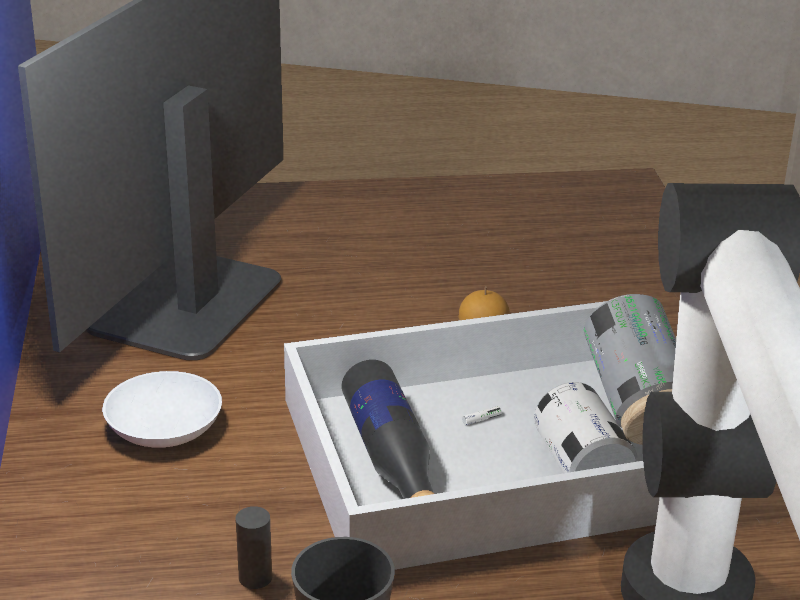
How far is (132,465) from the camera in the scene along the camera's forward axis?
59.85 inches

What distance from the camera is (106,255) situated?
5.221 feet

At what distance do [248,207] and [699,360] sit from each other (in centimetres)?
94.4

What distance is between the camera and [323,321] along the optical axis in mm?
1770

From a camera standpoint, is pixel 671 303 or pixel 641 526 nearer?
pixel 641 526

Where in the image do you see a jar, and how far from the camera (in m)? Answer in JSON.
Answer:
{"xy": [631, 355], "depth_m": 1.453}

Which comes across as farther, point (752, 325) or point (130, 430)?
point (130, 430)

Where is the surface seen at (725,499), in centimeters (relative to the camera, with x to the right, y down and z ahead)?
(28.2, 17.3, 126.4)

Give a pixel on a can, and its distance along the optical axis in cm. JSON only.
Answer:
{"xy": [581, 429], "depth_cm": 146.4}

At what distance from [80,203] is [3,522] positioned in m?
0.335

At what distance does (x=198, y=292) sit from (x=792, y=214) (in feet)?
2.657

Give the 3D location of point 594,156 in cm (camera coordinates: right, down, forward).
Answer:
(49.8, -36.7, 374.0)

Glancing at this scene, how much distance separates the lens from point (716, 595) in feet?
4.313

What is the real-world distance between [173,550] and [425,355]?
1.245 feet

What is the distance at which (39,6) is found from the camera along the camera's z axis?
14.167 ft

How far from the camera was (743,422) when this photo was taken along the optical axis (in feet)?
4.054

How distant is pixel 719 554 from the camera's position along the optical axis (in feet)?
4.256

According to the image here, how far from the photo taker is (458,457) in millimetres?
1537

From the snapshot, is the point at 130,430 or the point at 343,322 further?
the point at 343,322
